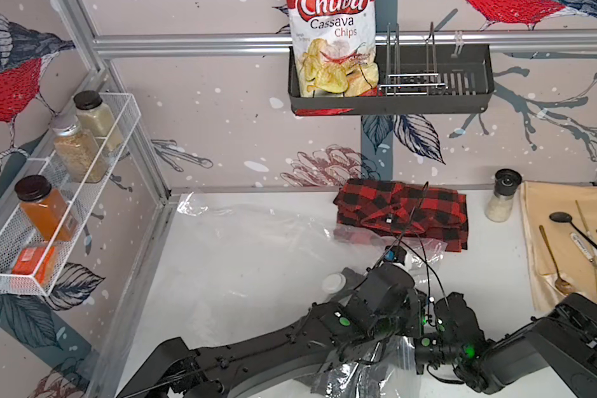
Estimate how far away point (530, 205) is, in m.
1.185
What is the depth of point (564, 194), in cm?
120.1
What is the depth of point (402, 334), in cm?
75.9
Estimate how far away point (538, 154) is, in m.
1.232
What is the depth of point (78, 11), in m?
0.889
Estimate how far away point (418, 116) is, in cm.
114.6
